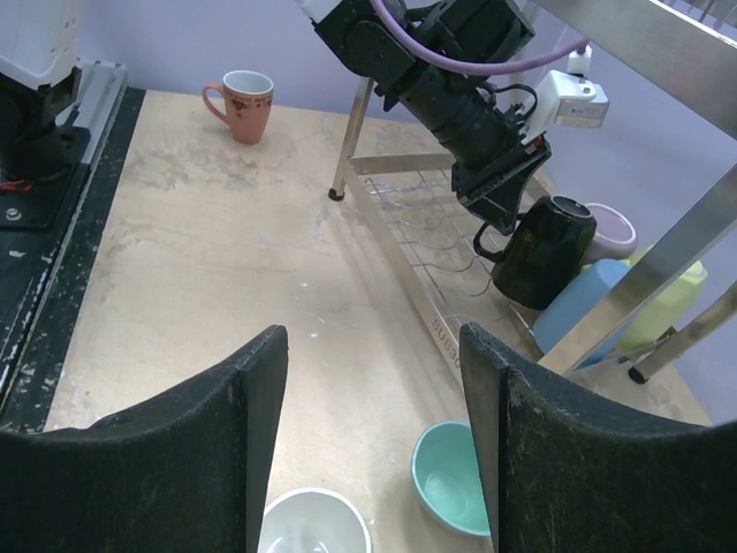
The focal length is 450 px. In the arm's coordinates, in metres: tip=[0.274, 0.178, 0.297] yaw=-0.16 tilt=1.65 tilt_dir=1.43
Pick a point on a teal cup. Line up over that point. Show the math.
Teal cup: at (446, 478)
Where the gripper would land: (292, 547)
Gap right in the image ≈ 0.130 m
Gap up in the image ≈ 0.060 m
Image right, in the arm's axes = (cos(yaw), sin(yaw)) = (cos(-0.16), sin(-0.16)) = (0.987, -0.159)
Image up, in the arm's axes = (-sin(yaw), cos(yaw)) = (0.159, 0.987)
Move = gap right * image right + gap up * image up = 0.130 * (0.987, -0.159) + 0.060 * (0.159, 0.987) = (0.138, 0.039) m
New position = tip + move = (0.274, 0.178) + (0.138, 0.039) = (0.412, 0.217) m
Length of the move = sqrt(0.138^2 + 0.039^2) = 0.143 m
Lined up before moving (within 0.02 m)? 0.143 >= 0.02, so no
